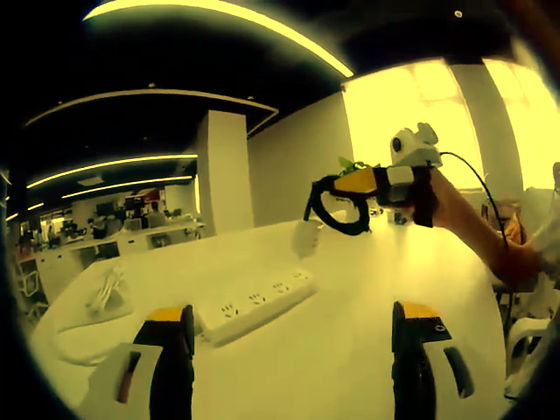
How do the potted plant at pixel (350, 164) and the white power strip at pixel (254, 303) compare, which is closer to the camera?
The white power strip
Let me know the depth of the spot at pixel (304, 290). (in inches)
11.2 in
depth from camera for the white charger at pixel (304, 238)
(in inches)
10.0 in
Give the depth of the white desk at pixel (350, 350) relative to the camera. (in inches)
6.1 in
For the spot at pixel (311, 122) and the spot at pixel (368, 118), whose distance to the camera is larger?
The spot at pixel (311, 122)
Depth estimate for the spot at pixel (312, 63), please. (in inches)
73.1 in
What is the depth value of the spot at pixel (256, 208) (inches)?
158.8 in
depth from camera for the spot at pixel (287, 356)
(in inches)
6.3 in
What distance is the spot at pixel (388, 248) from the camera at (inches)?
18.9 in
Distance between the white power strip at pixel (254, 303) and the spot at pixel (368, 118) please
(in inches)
102.5 in
